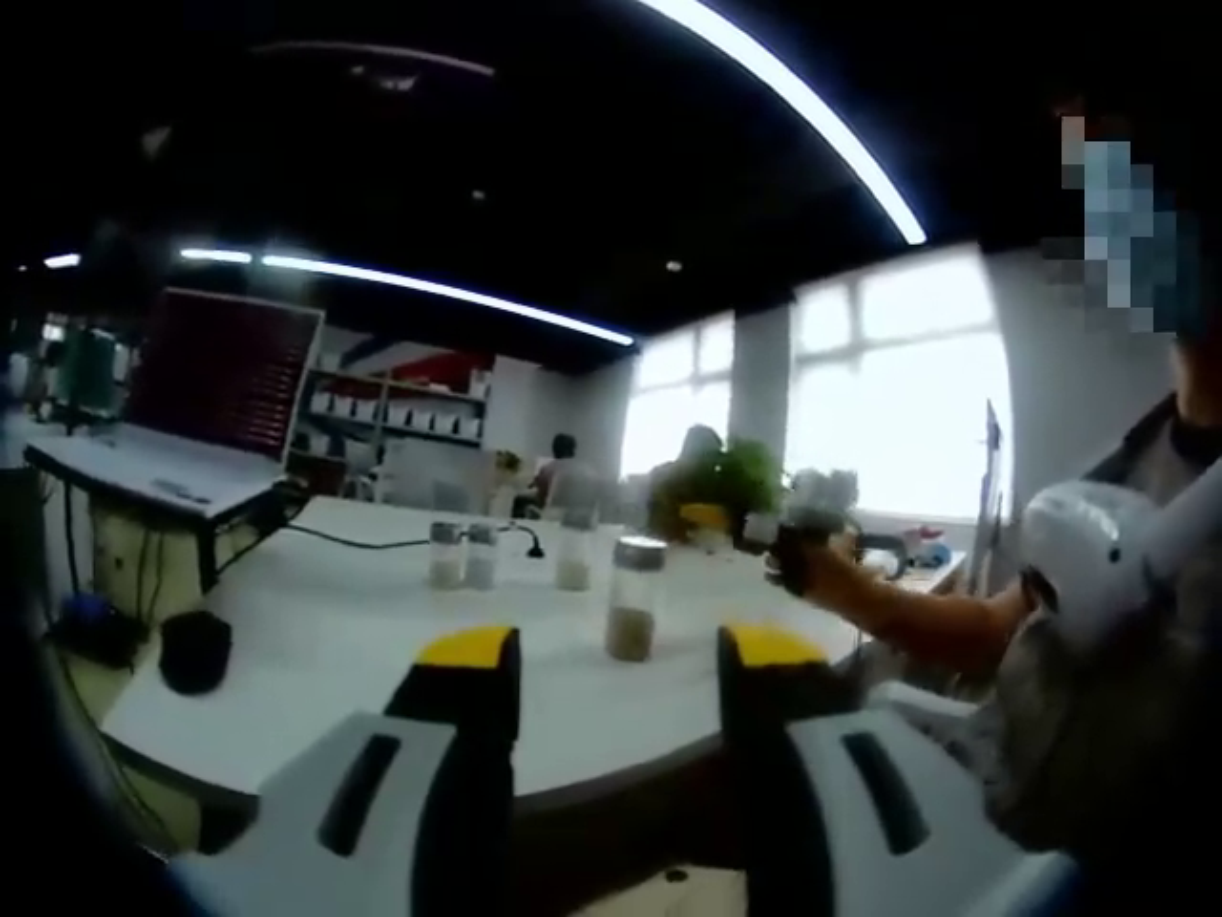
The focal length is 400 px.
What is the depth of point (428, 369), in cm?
486.9
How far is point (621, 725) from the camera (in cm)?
24.6
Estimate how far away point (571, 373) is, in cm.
602.5
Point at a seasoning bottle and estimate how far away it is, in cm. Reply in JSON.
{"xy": [638, 554], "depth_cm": 36.8}
